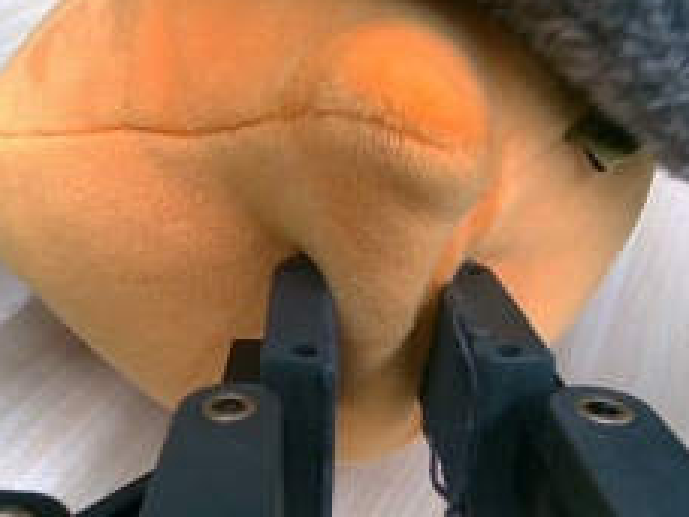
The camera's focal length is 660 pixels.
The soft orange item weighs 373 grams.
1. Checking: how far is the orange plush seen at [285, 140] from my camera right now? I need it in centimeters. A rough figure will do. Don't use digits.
Nine centimetres
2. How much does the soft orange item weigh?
The soft orange item weighs 373 grams.
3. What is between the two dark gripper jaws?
A pinched fold of soft orange fabric
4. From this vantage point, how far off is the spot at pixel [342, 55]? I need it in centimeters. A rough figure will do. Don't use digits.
Eight centimetres
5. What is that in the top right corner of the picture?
Something grey and fuzzy
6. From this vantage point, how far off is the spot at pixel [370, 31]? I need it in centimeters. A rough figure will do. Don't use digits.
Nine centimetres
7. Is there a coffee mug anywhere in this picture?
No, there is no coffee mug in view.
